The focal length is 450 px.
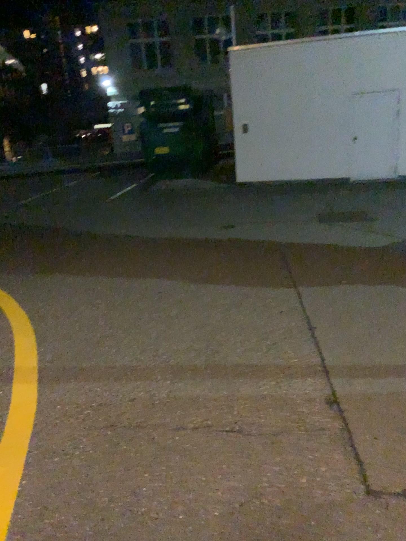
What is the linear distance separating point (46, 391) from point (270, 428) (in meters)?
1.44

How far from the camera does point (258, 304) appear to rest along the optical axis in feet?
13.0

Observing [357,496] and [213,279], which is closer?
[357,496]

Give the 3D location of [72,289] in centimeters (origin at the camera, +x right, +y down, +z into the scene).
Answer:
(-140, 27, 482)

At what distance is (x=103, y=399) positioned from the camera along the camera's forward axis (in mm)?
2662

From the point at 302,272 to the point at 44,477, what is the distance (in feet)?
11.1

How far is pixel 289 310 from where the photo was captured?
149 inches

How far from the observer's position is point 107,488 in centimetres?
194

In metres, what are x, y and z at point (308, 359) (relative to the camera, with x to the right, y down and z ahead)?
(0.70, 0.62, 2.93)

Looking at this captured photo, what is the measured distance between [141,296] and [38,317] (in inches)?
38.3

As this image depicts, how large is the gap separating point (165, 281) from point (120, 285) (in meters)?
0.48

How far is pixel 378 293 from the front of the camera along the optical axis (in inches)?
156

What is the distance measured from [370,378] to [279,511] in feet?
3.76

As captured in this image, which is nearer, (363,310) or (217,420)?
(217,420)

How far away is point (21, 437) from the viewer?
2363mm

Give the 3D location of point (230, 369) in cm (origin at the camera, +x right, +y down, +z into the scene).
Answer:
(18, 68, 288)

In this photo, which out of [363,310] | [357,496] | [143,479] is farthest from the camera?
[363,310]

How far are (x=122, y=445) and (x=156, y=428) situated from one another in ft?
0.65

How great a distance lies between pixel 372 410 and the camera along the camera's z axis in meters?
2.31

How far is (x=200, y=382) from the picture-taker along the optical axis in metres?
2.76

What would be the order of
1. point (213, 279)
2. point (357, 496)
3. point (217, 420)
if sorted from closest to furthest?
point (357, 496), point (217, 420), point (213, 279)

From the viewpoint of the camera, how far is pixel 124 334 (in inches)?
140

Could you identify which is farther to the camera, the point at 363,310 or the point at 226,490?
the point at 363,310
